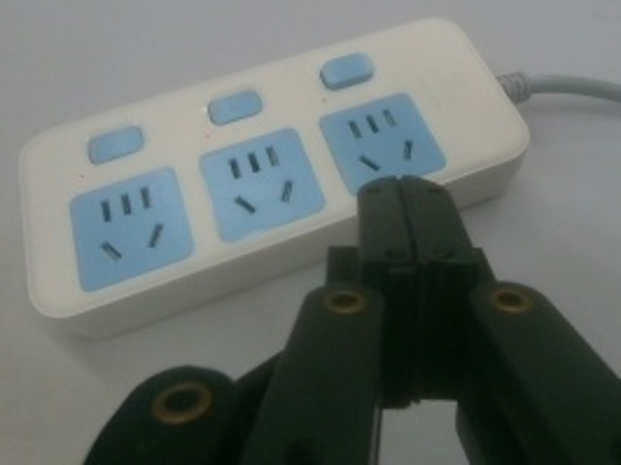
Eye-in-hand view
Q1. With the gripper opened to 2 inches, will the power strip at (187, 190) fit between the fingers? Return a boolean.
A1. false

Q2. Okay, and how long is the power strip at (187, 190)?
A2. The true length of the power strip at (187, 190), not its pixel size, is 6.5 inches.

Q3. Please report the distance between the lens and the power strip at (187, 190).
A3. In camera coordinates, the power strip at (187, 190) has a depth of 6.5 inches.

